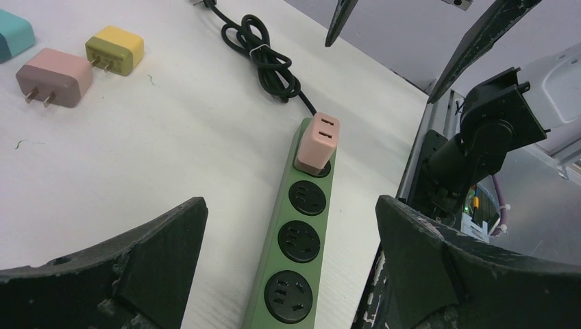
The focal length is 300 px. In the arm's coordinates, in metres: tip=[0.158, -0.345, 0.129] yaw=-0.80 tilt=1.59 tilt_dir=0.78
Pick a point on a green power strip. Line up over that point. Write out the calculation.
Green power strip: at (281, 308)
Going straight down, the gripper lands at: (240, 282)
Error right in the image ≈ 0.024 m
Error up in the image ≈ -0.025 m
Image right, in the arm's axes = (cos(yaw), sin(yaw)) = (cos(-0.80), sin(-0.80)) = (0.697, -0.717)
Image up, in the arm's axes = (-sin(yaw), cos(yaw)) = (0.717, 0.697)
Move = error right * image right + error up * image up = 0.024 * (0.697, -0.717) + (-0.025) * (0.717, 0.697) = (-0.001, -0.035) m
New position = tip + move = (0.158, -0.345) + (-0.001, -0.035) = (0.157, -0.380) m
Distance to move = sqrt((-0.001)^2 + (-0.035)^2) = 0.035 m
Lined up before the move (within 0.02 m)? 0.035 >= 0.02, so no
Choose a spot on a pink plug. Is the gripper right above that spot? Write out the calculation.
Pink plug: at (319, 140)
Going straight down, the gripper lands at: (240, 282)
Error right in the image ≈ 0.041 m
Error up in the image ≈ 0.101 m
Image right, in the arm's axes = (cos(yaw), sin(yaw)) = (cos(-0.80), sin(-0.80)) = (0.697, -0.717)
Image up, in the arm's axes = (-sin(yaw), cos(yaw)) = (0.717, 0.697)
Move = error right * image right + error up * image up = 0.041 * (0.697, -0.717) + 0.101 * (0.717, 0.697) = (0.101, 0.041) m
New position = tip + move = (0.158, -0.345) + (0.101, 0.041) = (0.259, -0.304) m
Distance to move = sqrt(0.101^2 + 0.041^2) = 0.109 m
Lined up (within 0.02 m)? 0.109 >= 0.02, so no
